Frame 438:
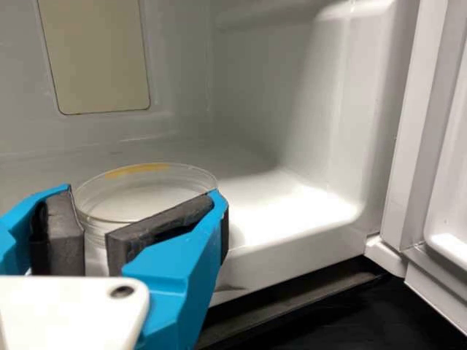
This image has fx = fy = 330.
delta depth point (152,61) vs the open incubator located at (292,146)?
11.4 cm.

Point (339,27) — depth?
Roughly 21.8 cm from the viewpoint.

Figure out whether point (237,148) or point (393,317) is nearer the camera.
That's point (393,317).

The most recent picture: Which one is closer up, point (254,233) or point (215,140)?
Point (254,233) is the nearer one.

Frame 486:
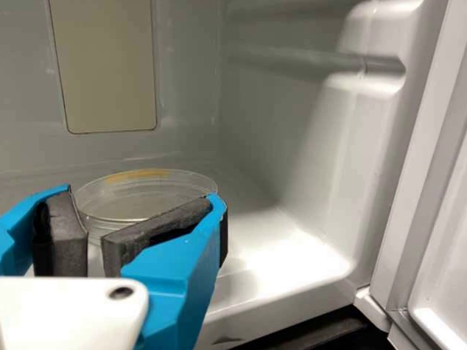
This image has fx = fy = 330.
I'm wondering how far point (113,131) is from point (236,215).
Straight line: 20.6 cm.

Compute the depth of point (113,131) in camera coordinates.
About 42.7 cm.

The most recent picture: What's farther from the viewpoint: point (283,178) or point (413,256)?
Point (283,178).

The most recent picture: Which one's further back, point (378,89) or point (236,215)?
Point (236,215) is the farther one.

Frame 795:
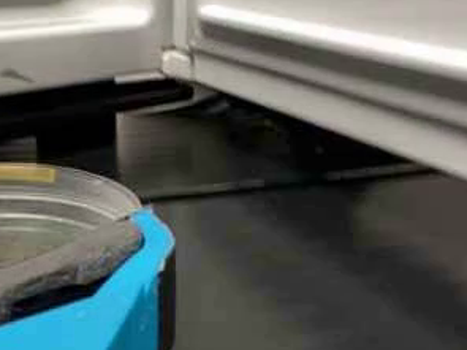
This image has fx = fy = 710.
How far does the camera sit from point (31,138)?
It's roughly 42.4 cm from the lens.

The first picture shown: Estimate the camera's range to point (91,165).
About 36.0 cm.

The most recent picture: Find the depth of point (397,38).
31.1 cm, roughly.

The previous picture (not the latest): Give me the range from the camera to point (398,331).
The depth is 22.8 cm.

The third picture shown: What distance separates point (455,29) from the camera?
Depth: 28.7 cm.

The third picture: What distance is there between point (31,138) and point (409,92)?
I'd say 22.7 cm.

